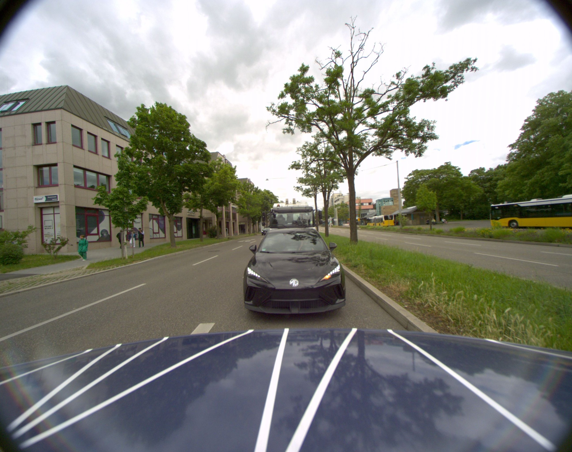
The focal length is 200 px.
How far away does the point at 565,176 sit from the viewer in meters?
21.7

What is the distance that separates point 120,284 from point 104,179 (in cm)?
1998

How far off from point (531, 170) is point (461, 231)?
1626 centimetres

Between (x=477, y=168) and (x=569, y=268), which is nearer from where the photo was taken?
(x=569, y=268)

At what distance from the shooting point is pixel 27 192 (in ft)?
51.3

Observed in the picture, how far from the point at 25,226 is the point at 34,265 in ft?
26.7

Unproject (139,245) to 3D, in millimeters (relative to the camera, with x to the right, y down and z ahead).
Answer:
(-13086, 1516, 17829)

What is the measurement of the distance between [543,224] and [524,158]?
12489 mm

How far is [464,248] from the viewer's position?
11.9 meters

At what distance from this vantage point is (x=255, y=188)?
50.8 m

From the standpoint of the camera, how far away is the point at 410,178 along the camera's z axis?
149ft

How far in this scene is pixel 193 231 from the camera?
33.3 metres

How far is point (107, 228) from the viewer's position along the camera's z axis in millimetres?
18823

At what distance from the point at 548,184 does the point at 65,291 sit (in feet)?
131

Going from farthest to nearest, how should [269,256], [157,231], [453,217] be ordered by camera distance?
1. [453,217]
2. [157,231]
3. [269,256]

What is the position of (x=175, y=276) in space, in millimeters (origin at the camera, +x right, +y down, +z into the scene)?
(-4206, 1797, 7552)

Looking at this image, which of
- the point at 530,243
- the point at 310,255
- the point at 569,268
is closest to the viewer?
the point at 310,255

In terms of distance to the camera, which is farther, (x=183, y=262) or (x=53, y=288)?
(x=183, y=262)

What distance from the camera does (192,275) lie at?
749cm

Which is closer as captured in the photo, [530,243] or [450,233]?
[530,243]

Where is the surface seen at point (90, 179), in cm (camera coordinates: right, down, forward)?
(-1958, -481, 2003)

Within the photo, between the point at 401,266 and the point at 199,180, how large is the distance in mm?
15595

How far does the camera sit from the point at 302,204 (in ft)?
39.0
